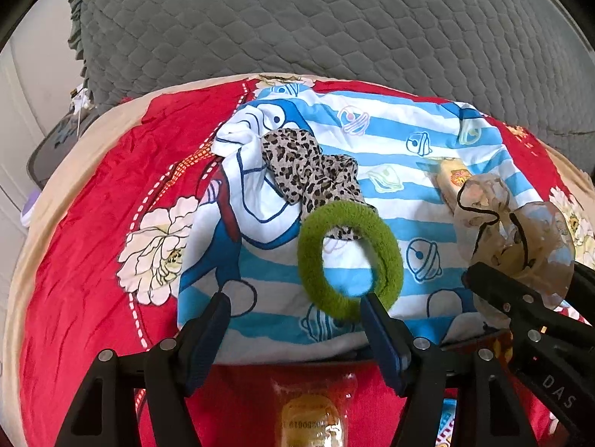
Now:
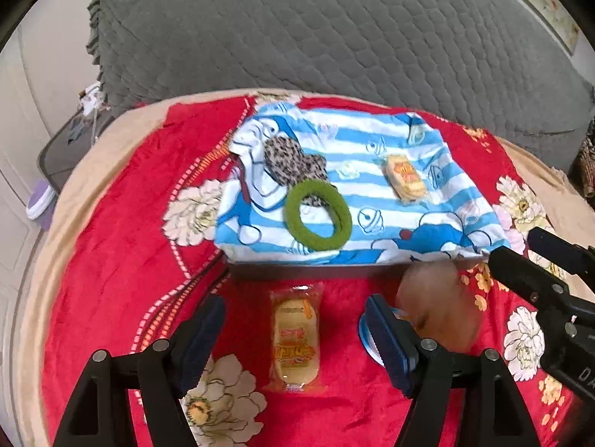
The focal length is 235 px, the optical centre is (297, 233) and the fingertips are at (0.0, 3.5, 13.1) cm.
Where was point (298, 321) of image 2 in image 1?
[316, 435]
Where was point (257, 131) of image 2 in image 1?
[253, 122]
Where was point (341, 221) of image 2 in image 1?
[387, 269]
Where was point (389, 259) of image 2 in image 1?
[458, 335]
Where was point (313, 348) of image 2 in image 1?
out of view
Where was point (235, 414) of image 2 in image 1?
out of view
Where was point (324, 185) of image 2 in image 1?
[359, 207]
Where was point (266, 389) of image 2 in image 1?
out of view
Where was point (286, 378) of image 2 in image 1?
out of view
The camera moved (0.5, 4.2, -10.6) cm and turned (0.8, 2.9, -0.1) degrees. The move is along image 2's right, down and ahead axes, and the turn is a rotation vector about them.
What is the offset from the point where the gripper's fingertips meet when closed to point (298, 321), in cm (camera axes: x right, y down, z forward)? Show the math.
Same point in image 1: (316, 435)
Lens distortion: too large to triangulate
Depth by eye ≈ 20.2 cm
Right of the camera ≈ 0.1 cm
Down from the camera ≈ 7.9 cm
From the fingertips = (right, down, depth) − fingertips = (0.1, 7.9, 20.2) − (0.0, 3.5, 13.1) = (0.1, 4.4, 7.1) cm
If I closed now, would that point be between the fingertips? no
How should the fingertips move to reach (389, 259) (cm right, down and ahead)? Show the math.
Same point in image 1: (458, 335)
Lens distortion: too large to triangulate
Depth by eye ≈ 22.4 cm
Right of the camera ≈ 9.3 cm
Down from the camera ≈ 2.6 cm
From the fingertips = (right, down, depth) − fingertips = (9.3, 2.6, 22.4) − (0.0, 3.5, 13.1) = (9.3, -0.9, 9.3) cm
If I closed now, would that point be between the fingertips? no
